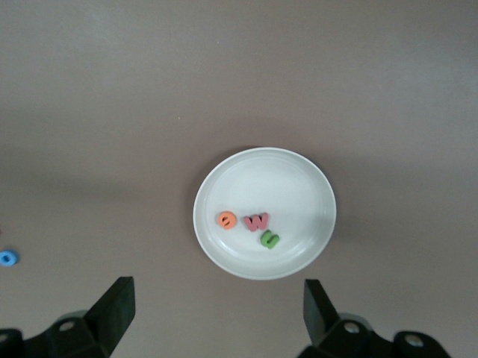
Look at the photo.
How far ahead, along the approach direction, is the plate @ (276, 182) from the gripper fingers? (Unit: centimetres) Use a full sentence. -> The gripper's remaining advance to be level with the plate @ (276, 182) is 24.6 cm.
Work out how much the end effector should move sideways and vertically to point at the plate @ (276, 182). (Unit: centimetres) Use a full sentence. -> In the wrist camera view, aligning the jaws with the plate @ (276, 182) takes a move of 6.3 cm right and 2.8 cm up.
